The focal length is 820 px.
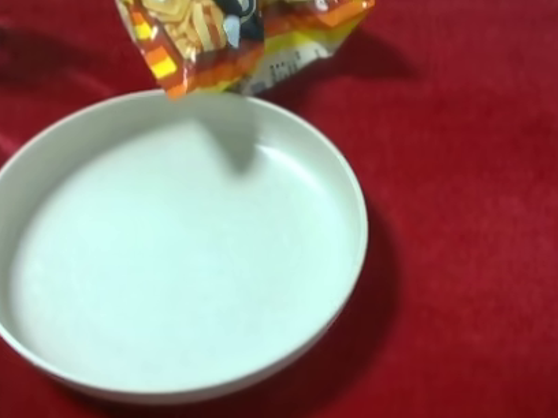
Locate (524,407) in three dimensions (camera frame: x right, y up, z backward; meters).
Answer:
(0.119, -0.096, -0.399)

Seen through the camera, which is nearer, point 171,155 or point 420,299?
point 420,299

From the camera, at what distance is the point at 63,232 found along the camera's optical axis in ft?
1.55

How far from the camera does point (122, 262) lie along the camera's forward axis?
1.505 feet

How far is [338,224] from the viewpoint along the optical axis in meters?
0.46

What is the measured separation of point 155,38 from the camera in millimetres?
488

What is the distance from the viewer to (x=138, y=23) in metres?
0.50

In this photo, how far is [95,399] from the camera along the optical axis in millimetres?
407

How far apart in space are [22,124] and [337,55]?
8.59 inches

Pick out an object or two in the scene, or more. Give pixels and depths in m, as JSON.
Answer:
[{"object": "empty dish", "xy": [345, 187], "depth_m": 0.462}, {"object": "bag", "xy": [233, 6], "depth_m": 0.500}]

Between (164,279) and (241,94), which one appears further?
(241,94)

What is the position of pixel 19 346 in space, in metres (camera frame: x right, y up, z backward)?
(-0.121, -0.064, -0.387)

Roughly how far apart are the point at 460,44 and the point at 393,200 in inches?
6.25

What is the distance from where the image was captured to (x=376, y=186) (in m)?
0.50

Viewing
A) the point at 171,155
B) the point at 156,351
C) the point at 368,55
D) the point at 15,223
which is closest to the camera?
the point at 156,351

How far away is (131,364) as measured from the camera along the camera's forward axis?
1.355 feet

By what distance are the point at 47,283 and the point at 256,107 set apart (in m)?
0.16

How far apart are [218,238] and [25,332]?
0.12 metres
